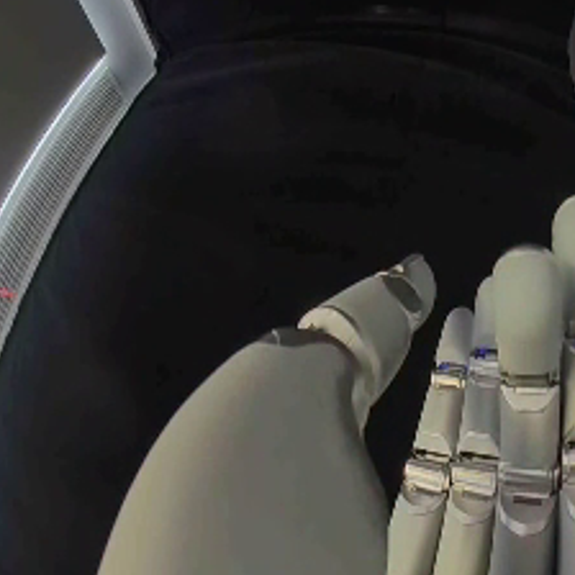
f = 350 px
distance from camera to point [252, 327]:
70.3cm
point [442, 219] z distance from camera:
66.2cm
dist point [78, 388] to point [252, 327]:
51.0cm
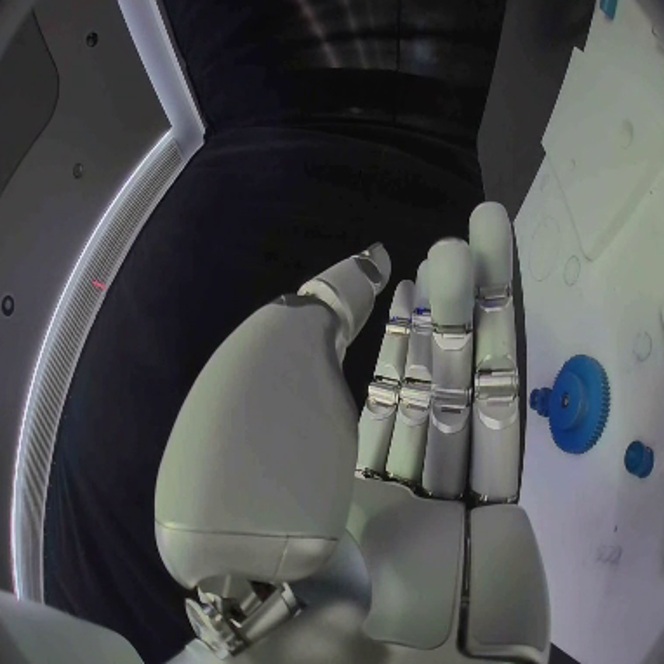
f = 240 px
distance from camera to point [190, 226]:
90.4cm
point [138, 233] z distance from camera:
99.1cm
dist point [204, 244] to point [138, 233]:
57.4cm
